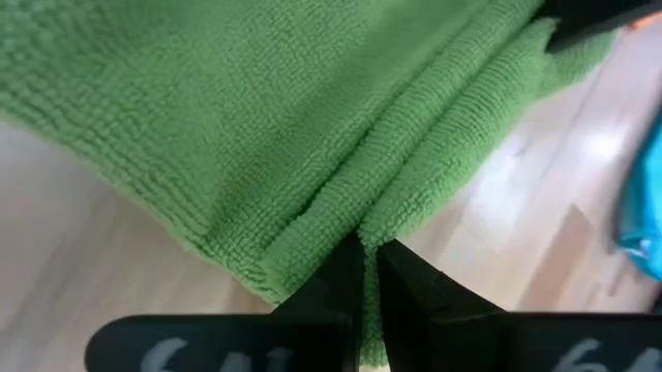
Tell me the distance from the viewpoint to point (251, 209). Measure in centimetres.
Approx. 9.8 cm

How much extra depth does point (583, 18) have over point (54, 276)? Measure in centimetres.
Approx. 3.1 cm

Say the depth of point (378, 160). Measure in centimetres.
Approx. 10.1 cm

